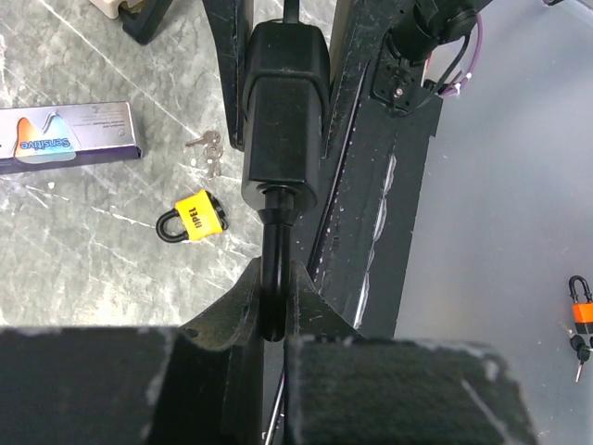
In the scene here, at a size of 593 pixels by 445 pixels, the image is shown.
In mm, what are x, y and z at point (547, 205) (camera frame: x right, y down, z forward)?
(396, -31, 565)

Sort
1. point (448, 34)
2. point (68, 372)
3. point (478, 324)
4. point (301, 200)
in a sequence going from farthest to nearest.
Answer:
point (478, 324) → point (448, 34) → point (301, 200) → point (68, 372)

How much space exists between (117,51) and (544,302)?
2.166 feet

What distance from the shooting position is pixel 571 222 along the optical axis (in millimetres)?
576

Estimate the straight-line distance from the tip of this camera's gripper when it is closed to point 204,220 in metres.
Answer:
0.24

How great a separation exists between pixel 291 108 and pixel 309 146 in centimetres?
1.2

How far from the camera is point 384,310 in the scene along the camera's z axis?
0.45 meters

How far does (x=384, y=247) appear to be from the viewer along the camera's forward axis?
0.46m

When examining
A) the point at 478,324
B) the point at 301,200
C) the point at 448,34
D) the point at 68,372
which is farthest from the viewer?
the point at 478,324

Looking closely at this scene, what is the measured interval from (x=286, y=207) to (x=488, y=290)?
0.49m

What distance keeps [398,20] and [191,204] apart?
0.37 m

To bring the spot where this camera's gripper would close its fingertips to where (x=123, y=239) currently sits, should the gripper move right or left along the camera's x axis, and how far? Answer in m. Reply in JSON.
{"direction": "left", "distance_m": 0.172}

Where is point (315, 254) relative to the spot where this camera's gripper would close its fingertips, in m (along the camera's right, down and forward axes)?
(0.030, 0.018, 0.291)

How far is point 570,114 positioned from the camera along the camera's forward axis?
0.62m

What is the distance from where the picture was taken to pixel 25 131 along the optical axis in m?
0.33

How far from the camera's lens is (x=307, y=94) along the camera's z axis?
10.4 cm

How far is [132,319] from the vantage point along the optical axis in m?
0.36

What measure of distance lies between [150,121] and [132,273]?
0.17m

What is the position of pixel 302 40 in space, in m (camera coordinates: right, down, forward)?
(0.002, -0.054, 0.105)

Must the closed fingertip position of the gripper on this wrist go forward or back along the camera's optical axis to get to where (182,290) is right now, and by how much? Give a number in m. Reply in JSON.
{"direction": "forward", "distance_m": 0.235}

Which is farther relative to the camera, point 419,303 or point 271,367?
point 419,303

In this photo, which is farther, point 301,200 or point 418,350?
point 301,200

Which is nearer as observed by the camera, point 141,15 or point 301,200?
point 301,200

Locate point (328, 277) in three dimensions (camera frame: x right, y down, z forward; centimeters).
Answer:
(4.0, 6.3, 43.5)

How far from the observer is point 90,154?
351 mm

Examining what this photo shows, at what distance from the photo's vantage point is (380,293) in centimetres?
44.9

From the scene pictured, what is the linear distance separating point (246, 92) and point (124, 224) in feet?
1.03
